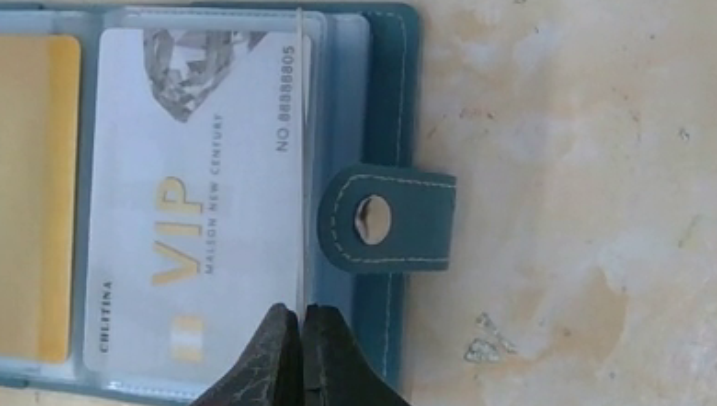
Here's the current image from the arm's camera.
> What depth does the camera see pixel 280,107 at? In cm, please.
18.6 cm
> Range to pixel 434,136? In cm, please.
19.3 cm
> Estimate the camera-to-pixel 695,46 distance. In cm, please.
18.2 cm
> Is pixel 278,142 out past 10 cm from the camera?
Yep
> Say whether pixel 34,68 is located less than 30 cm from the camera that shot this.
Yep
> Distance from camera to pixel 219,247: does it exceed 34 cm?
Nope
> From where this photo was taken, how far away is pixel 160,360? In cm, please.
19.3 cm
